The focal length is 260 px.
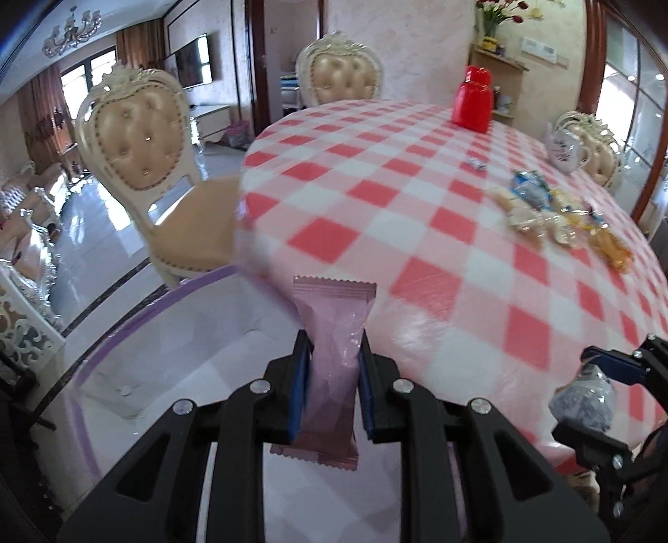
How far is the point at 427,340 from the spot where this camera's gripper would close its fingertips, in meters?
0.087

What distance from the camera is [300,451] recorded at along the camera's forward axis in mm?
86

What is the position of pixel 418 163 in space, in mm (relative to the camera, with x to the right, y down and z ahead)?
(148, -194, 399)

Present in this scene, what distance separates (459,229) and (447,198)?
7.2 cm

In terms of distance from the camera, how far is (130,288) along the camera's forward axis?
1.154 m

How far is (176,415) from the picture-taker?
0.199 feet

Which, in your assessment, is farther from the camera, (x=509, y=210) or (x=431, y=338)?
(x=509, y=210)

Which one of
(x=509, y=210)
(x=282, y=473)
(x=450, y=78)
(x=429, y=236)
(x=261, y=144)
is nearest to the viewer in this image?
(x=282, y=473)

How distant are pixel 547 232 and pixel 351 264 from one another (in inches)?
12.62

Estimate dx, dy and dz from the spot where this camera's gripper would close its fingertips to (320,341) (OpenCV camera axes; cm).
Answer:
(-0.5, -0.8, -2.9)

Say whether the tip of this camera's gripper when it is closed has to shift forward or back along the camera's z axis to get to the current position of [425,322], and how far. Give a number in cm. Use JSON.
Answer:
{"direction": "forward", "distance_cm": 5.9}

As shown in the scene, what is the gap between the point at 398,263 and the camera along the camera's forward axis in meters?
0.232

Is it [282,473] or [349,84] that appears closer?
[282,473]

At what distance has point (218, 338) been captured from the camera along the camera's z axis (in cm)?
28.2

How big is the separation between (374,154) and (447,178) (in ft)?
0.437

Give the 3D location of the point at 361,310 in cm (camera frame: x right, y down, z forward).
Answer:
(1.2, 1.5, 10.9)

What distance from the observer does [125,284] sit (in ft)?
3.851

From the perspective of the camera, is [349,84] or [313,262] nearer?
[313,262]

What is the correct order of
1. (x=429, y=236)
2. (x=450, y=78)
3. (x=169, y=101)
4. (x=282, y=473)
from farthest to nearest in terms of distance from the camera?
(x=450, y=78) > (x=169, y=101) > (x=429, y=236) > (x=282, y=473)

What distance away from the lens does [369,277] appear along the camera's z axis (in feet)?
0.720

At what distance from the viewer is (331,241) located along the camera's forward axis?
0.251 meters

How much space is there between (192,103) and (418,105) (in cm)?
363.9

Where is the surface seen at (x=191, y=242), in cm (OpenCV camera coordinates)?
(-42.7, -9.8, 69.0)

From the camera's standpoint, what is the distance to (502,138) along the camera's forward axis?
0.652 metres

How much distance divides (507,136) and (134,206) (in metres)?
1.341

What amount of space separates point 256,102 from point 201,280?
262.7 cm

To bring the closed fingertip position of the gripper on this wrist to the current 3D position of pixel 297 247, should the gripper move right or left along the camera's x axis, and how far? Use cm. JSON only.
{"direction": "left", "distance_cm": 3.3}
